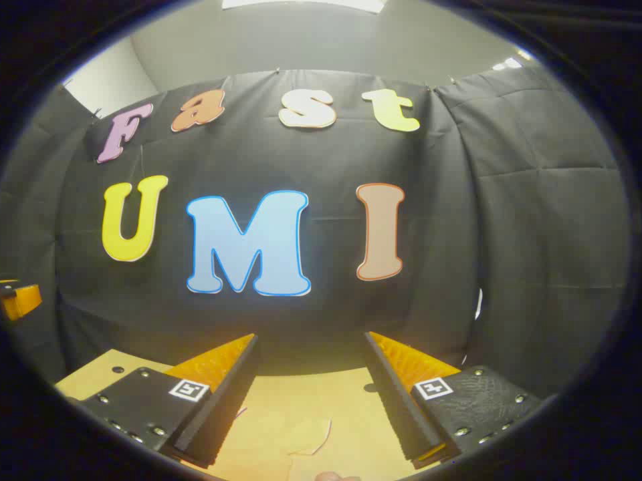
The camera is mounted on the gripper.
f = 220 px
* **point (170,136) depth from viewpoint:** 52 cm.
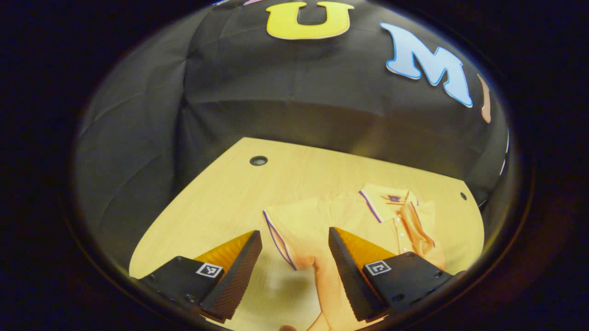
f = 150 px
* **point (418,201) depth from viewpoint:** 32 cm.
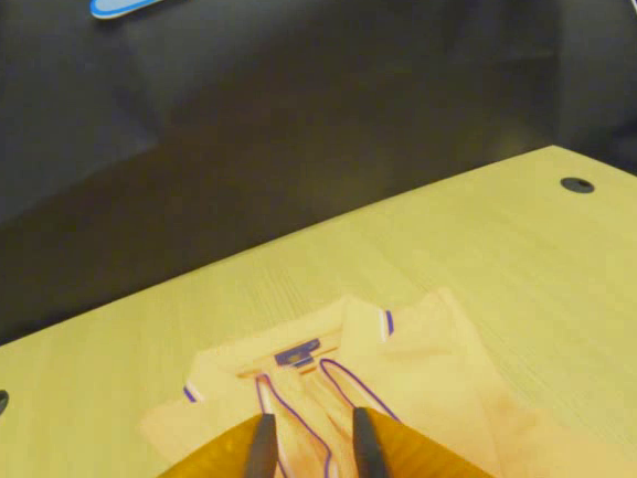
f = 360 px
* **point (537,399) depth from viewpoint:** 17 cm.
